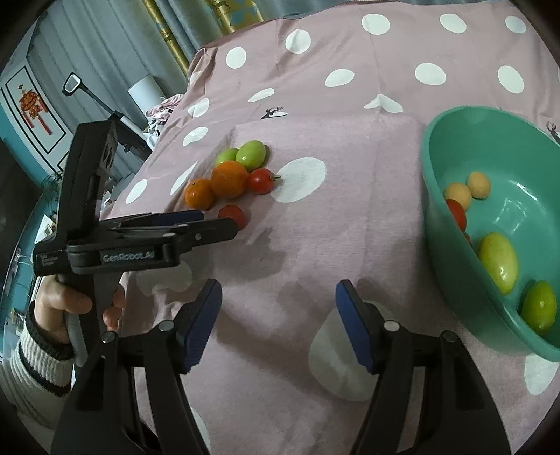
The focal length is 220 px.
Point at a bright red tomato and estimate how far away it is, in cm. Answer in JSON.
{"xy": [261, 179], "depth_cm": 23.2}
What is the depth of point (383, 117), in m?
0.209
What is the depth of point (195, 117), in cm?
52.4
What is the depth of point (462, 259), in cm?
6.5
